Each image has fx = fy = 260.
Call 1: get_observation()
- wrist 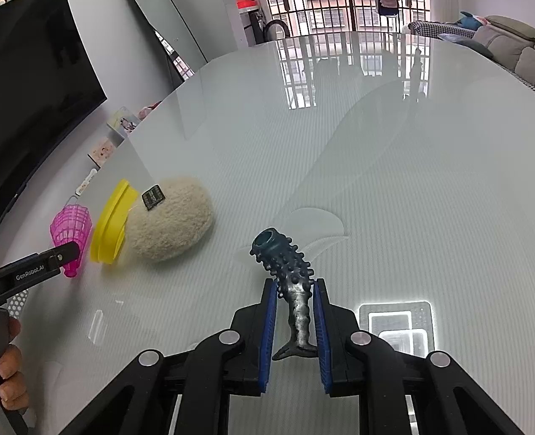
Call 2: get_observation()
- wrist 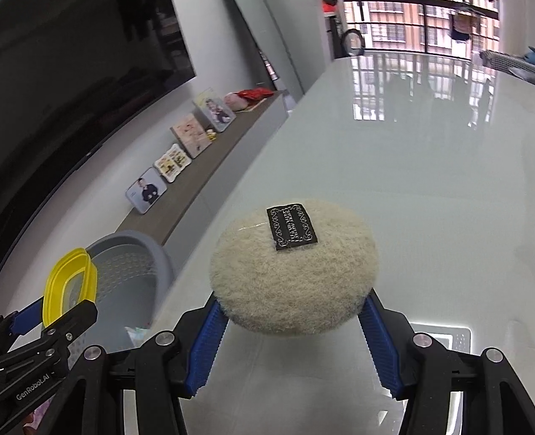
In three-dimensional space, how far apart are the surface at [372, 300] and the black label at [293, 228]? 42mm
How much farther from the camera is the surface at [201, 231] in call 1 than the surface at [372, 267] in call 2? 85mm
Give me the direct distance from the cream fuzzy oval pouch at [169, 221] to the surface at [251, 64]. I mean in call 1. 529mm
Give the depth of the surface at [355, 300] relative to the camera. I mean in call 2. 91mm
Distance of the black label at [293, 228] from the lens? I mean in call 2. 101mm
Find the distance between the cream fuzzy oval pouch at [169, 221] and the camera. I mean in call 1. 165mm
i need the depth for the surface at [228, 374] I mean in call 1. 64mm
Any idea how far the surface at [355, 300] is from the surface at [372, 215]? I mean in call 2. 150mm
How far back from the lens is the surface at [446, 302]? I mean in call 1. 115mm
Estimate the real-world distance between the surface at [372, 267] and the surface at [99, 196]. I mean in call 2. 1043mm
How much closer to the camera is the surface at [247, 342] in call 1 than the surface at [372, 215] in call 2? 148mm
